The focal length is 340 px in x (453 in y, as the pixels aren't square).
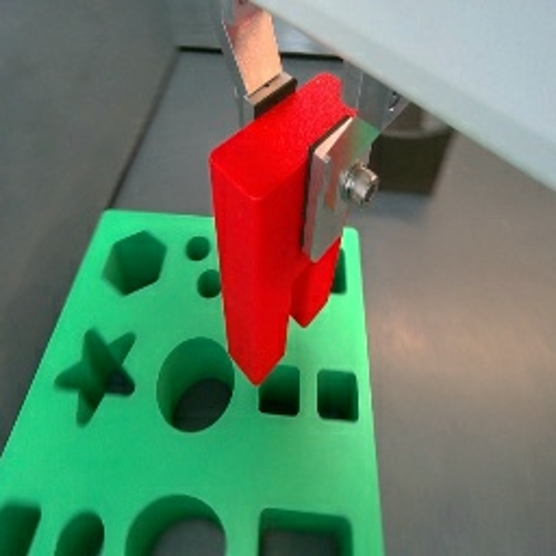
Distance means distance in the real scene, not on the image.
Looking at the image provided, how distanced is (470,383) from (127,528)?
10.67 inches

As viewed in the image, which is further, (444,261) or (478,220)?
(478,220)

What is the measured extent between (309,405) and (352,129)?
149mm

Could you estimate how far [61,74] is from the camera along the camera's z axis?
1.712ft

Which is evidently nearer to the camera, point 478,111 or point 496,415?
point 478,111

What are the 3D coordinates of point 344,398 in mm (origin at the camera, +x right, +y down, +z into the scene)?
(55, 67, 256)

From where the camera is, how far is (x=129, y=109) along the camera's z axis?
477 millimetres

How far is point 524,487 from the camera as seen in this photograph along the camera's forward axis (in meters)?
0.248

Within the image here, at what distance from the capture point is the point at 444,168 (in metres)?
0.419

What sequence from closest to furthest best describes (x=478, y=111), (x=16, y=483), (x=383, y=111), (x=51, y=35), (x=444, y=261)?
1. (x=478, y=111)
2. (x=383, y=111)
3. (x=16, y=483)
4. (x=444, y=261)
5. (x=51, y=35)

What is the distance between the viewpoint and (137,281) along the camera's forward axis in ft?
1.073

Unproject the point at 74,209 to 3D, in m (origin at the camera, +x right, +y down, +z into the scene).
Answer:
(-0.222, -0.060, 0.381)

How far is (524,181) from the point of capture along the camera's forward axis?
1.345 feet

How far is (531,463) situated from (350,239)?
188 mm

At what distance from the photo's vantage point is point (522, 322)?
1.032 feet

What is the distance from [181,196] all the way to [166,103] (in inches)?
6.16

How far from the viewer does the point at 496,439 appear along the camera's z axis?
26.4 centimetres

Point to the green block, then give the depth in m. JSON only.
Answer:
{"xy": [122, 446], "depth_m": 0.212}
